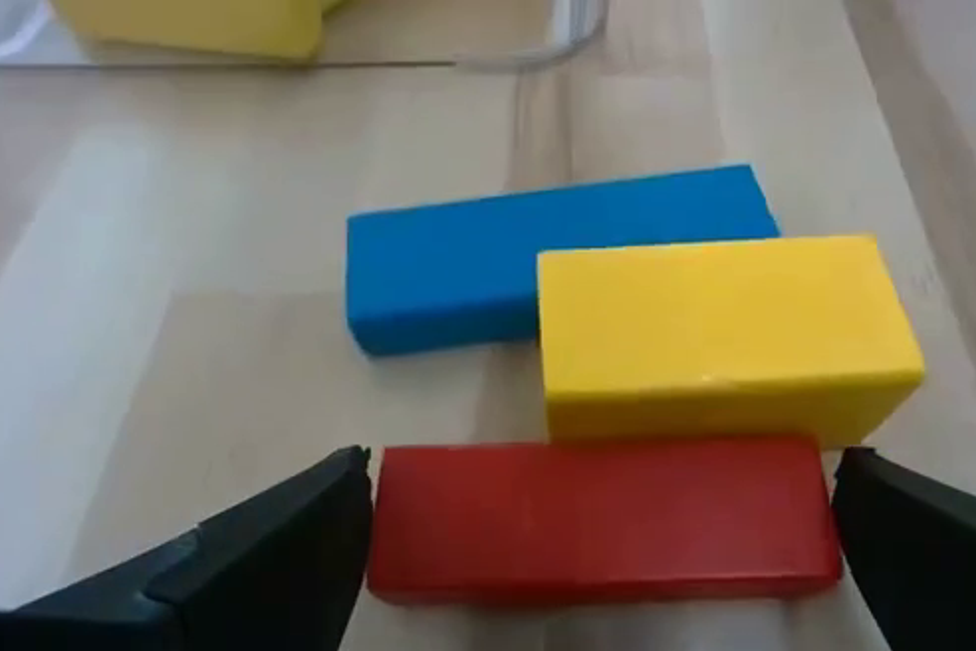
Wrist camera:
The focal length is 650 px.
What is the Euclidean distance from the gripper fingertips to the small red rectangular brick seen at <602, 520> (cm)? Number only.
0.9
